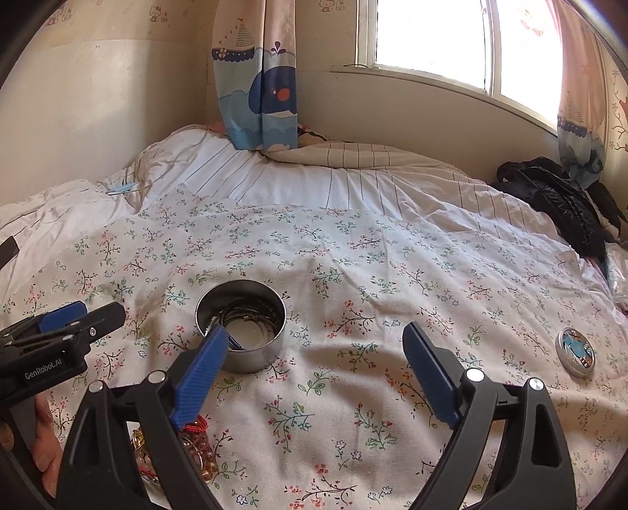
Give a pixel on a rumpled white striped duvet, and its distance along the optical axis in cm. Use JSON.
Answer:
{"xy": [314, 181], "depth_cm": 71.0}

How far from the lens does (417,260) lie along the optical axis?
0.38 meters

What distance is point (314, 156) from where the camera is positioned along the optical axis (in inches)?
32.42

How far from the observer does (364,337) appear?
0.25 metres

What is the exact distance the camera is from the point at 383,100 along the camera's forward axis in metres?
0.82

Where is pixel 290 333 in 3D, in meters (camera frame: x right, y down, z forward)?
(-0.030, 0.085, 0.283)

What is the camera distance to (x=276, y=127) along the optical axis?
0.82 meters

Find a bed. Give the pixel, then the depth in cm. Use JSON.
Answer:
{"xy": [353, 219], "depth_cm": 51.7}

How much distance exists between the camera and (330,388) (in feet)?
0.72

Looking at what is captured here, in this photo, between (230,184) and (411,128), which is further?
(411,128)

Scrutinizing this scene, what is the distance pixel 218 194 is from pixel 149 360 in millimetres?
516

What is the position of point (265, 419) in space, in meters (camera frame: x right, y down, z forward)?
(-0.046, 0.145, 0.188)

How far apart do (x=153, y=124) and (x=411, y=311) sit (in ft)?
3.61

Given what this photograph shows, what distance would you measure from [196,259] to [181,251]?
3.24 inches

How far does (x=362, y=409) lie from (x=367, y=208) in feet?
1.49

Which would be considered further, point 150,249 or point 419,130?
point 419,130

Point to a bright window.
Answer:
[431, 35]

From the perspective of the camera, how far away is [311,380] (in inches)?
9.07

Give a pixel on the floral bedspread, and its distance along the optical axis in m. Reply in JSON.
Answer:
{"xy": [353, 255], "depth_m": 0.398}

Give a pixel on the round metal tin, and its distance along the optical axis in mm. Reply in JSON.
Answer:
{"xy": [240, 332], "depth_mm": 270}

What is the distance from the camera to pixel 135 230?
418 millimetres

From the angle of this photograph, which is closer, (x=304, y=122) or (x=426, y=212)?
(x=426, y=212)
